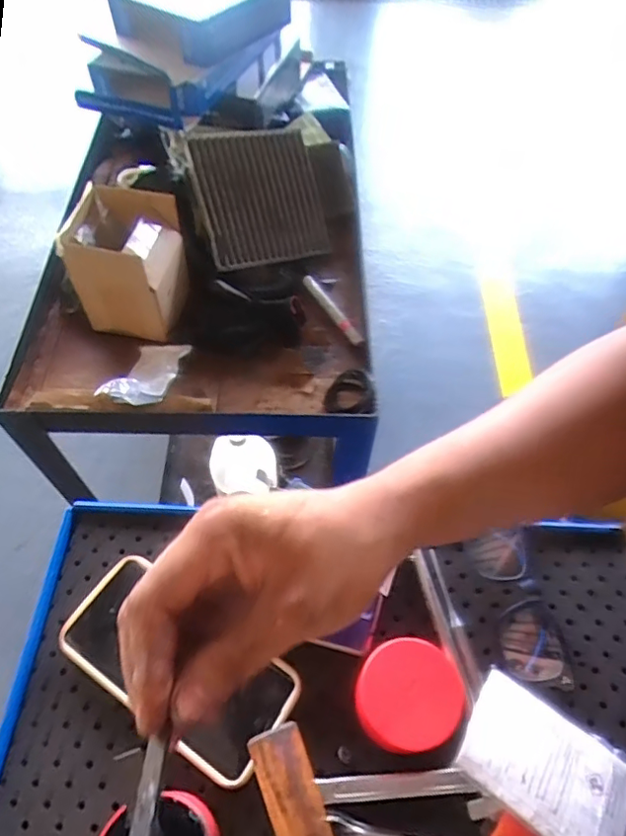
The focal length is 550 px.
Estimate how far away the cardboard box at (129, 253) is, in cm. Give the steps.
Edges: (122, 187), (122, 335)
Actual size ~ 19.5 cm
Size in the image = 335 - 187 = 148 px
Depth = focal length * actual size / size in the image = 550 * 19.5 / 148 = 72.5 cm
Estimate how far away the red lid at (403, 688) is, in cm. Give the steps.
Edges: (409, 637), (409, 754)
Actual size ~ 7.5 cm
Size in the image = 754 - 637 = 117 px
Depth = focal length * actual size / size in the image = 550 * 7.5 / 117 = 35.3 cm
